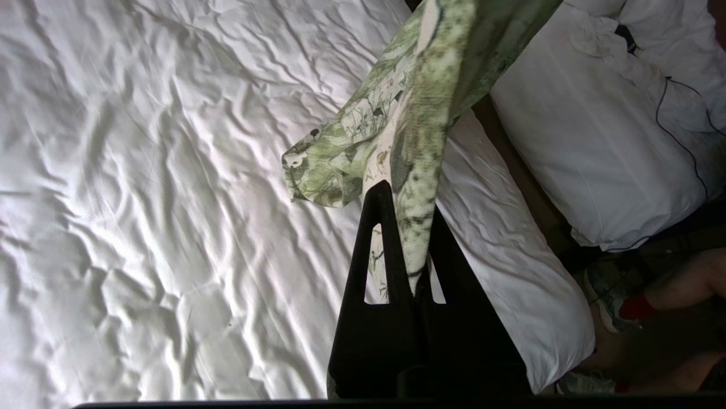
far object the point at (128, 117) vs the point at (632, 330) = the point at (632, 330)
estimated depth of the point at (328, 226) = 568 millimetres
the point at (345, 54) distance from lens = 715 millimetres
depth of the point at (695, 46) = 1160 millimetres
the point at (547, 42) depth (from camera) = 1129 millimetres
depth to the point at (584, 16) = 1146 millimetres
true distance the point at (584, 16) to the point at (695, 46) = 371 millimetres
the point at (328, 226) to the point at (345, 54) dist = 361 millimetres
